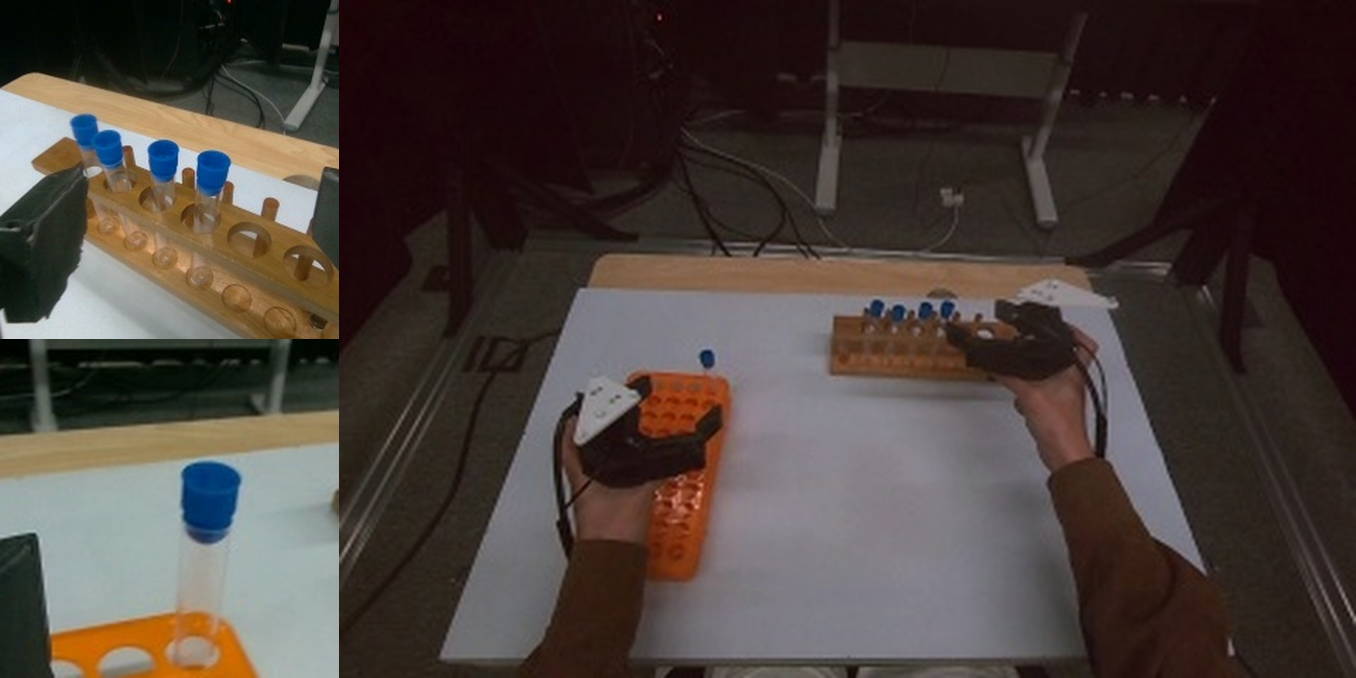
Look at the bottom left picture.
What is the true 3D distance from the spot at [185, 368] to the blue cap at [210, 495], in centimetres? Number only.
222.5

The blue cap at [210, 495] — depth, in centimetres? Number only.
15.3

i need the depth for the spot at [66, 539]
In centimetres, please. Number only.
32.1

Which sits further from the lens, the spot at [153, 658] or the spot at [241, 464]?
spot at [241, 464]

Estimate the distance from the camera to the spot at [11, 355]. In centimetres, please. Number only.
216.8

